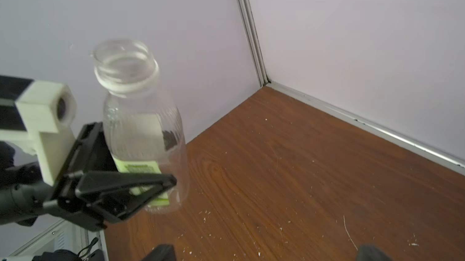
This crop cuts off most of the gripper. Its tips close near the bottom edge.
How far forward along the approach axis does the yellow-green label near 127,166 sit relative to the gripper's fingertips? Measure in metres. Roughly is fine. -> 0.10 metres.
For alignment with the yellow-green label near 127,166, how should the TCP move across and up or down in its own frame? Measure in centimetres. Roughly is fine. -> 12 centimetres left, 2 centimetres down.
